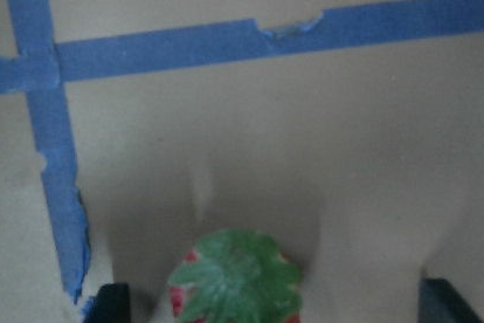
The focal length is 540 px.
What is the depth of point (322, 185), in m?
0.14
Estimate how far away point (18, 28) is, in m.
0.14
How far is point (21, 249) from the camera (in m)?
0.15
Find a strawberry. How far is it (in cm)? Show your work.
Pixel: (235, 296)
Endpoints: (172, 303), (301, 303)
Apparent size = 301 - 172 = 129 px
Real size: about 2.9 cm
Depth = focal length * real size / apparent size = 540 * 2.9 / 129 = 12.1 cm
